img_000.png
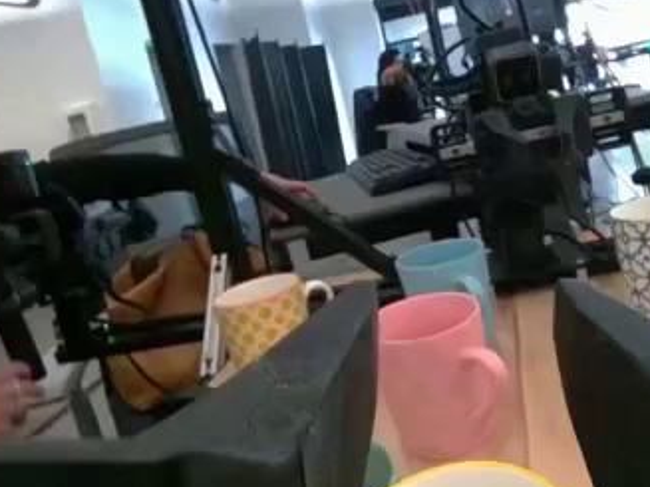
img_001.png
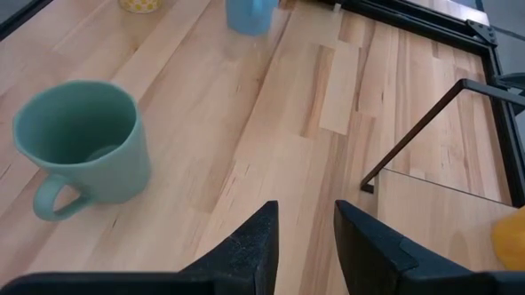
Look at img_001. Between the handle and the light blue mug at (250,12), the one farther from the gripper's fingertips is the light blue mug.
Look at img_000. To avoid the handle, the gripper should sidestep left.
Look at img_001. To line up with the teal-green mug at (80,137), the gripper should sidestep left.
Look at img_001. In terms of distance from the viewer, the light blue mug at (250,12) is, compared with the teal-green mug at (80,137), farther.
